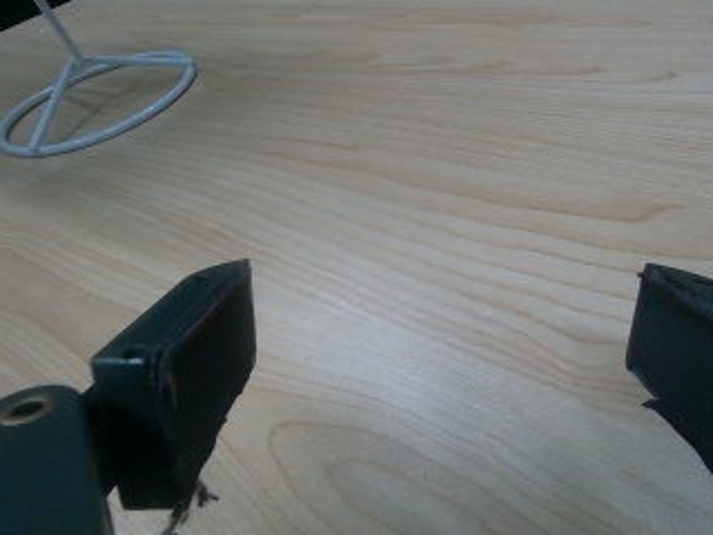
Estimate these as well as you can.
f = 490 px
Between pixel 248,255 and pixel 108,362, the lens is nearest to pixel 108,362.
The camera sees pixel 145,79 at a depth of three hundred seventy millimetres.
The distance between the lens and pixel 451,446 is one hundred twenty-three millimetres.
